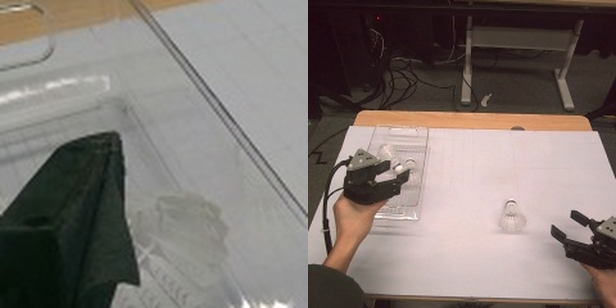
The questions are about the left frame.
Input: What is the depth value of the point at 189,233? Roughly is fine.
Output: ~23 cm
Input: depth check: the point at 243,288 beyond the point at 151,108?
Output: no
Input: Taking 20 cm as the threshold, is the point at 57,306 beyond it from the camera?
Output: no
